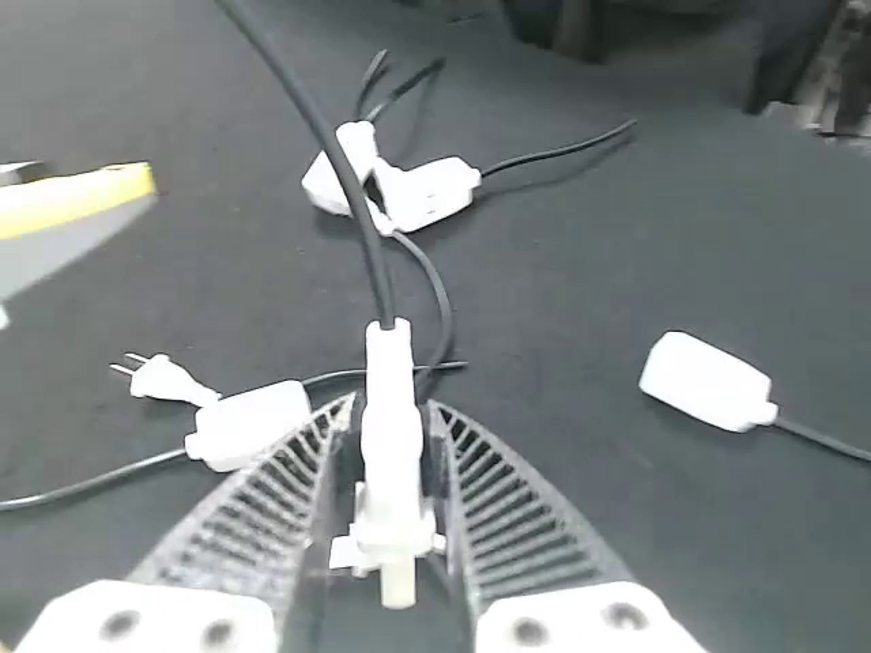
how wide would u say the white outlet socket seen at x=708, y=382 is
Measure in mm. I'd estimate 33 millimeters.
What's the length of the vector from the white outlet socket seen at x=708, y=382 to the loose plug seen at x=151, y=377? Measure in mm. About 264 millimeters.
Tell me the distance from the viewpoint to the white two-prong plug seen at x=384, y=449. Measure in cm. I'd estimate 11.8 centimeters.
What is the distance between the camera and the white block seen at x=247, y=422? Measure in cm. 27.8 centimeters from the camera.
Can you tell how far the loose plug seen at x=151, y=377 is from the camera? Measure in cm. About 30.1 centimeters from the camera.
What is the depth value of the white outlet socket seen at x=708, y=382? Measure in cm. Approximately 28.7 centimeters.
